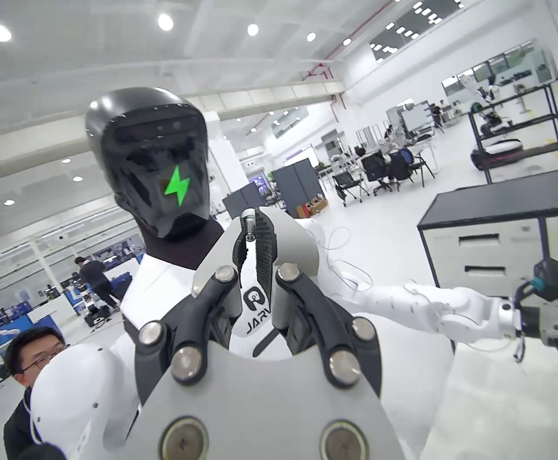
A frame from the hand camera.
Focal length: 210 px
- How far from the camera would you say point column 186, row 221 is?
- I'd estimate 37.3 centimeters.
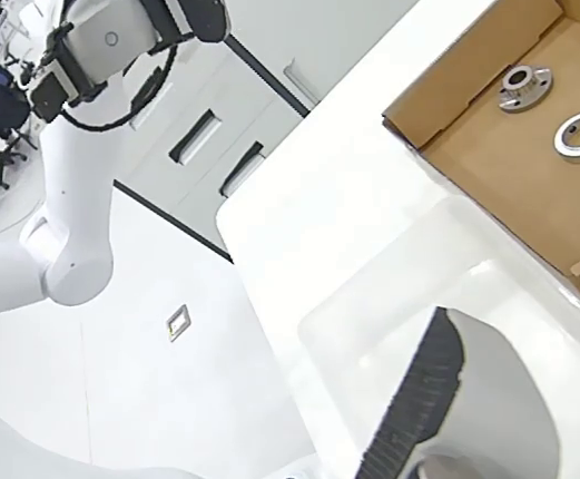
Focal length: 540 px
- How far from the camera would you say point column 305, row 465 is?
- I'd estimate 104.1 centimeters.
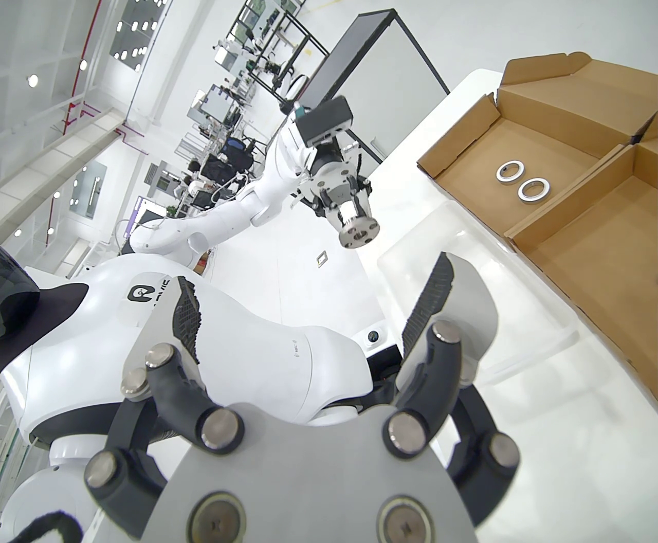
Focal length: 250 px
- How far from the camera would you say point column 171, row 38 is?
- I'd estimate 393.4 centimeters.
